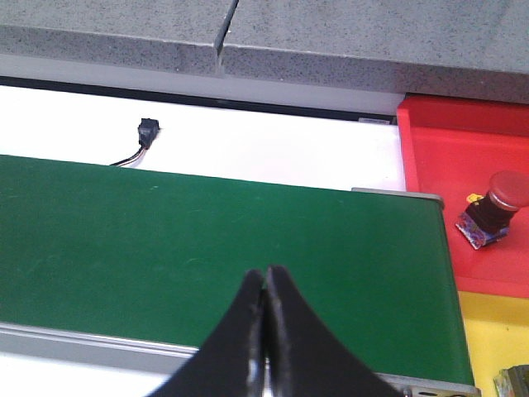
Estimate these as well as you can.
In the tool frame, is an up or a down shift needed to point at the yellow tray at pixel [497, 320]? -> down
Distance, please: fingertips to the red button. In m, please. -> 0.32 m
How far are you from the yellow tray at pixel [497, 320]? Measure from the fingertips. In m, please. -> 0.32 m
